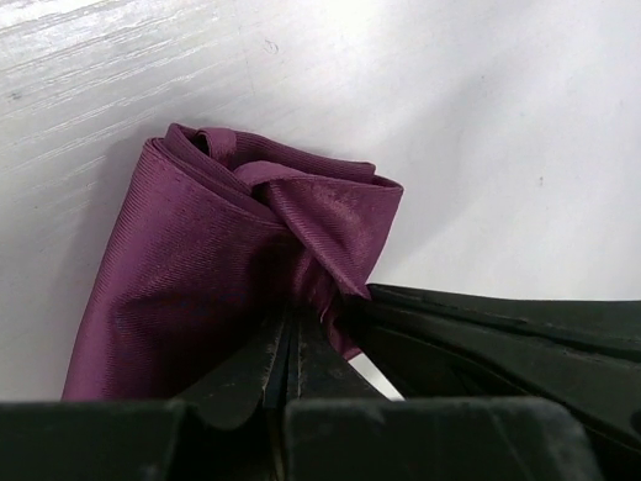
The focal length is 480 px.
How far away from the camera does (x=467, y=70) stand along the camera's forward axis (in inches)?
7.36

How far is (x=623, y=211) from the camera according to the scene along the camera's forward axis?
35.0cm

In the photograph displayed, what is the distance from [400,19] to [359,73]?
24 millimetres

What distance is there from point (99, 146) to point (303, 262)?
5.7 cm

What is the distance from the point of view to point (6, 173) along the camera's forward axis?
3.85 inches

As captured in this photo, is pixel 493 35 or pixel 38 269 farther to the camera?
pixel 493 35

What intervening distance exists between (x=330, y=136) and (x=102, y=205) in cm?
7.1

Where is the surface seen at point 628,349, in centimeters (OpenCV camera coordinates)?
(6.0, 2.1, 9.3)

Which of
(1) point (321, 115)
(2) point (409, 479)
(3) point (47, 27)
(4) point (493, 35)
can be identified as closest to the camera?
(2) point (409, 479)

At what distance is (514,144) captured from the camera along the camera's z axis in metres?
0.225

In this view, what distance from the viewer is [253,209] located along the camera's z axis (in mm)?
112

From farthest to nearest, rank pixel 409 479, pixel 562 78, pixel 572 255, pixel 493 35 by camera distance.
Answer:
pixel 572 255 → pixel 562 78 → pixel 493 35 → pixel 409 479

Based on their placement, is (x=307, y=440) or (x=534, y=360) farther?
(x=534, y=360)

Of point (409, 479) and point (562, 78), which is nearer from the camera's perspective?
point (409, 479)

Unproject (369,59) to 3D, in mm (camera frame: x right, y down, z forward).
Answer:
(15, -56, 153)

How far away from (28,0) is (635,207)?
1.319ft

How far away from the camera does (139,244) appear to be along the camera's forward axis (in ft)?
0.338

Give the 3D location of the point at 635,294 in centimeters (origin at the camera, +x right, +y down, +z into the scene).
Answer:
(28.8, 4.9, 43.9)

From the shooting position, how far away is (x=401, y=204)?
18.3 cm

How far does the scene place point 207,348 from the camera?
12.0 cm

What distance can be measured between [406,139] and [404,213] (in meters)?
0.028

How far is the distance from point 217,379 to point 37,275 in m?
0.052

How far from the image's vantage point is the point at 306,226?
121mm
